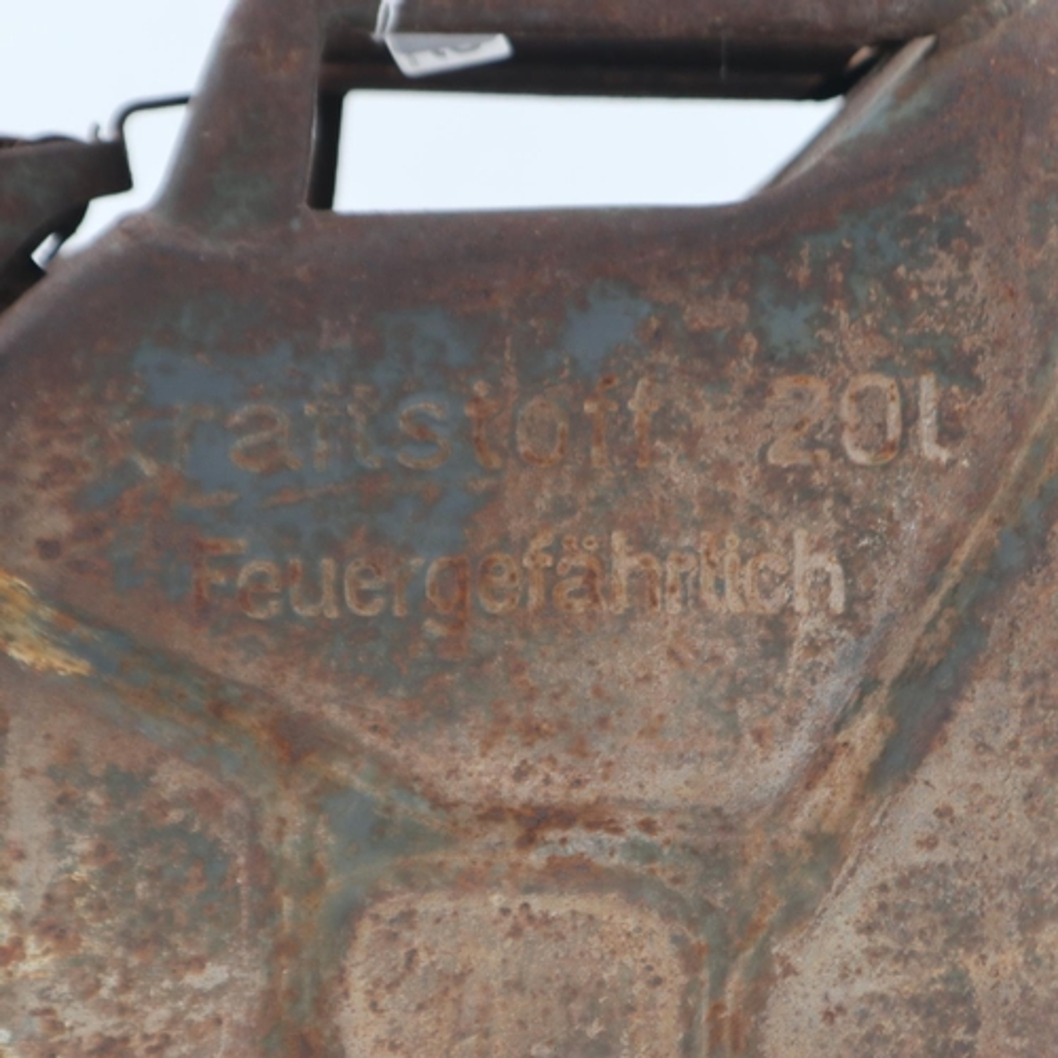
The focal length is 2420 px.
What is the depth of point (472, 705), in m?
0.550
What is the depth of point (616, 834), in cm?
55.6
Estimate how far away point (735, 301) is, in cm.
55.1
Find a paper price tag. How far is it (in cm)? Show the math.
Location: (445, 51)
Endpoints: (390, 53), (513, 49)
Size in pixels = sqrt((513 - 390)**2 + (53 - 49)**2) = 123 px
Physical size ~ 2.8 cm
Distance from the camera = focal length * physical size / size in pixels = 2420 * 2.8 / 123 = 55.1 cm
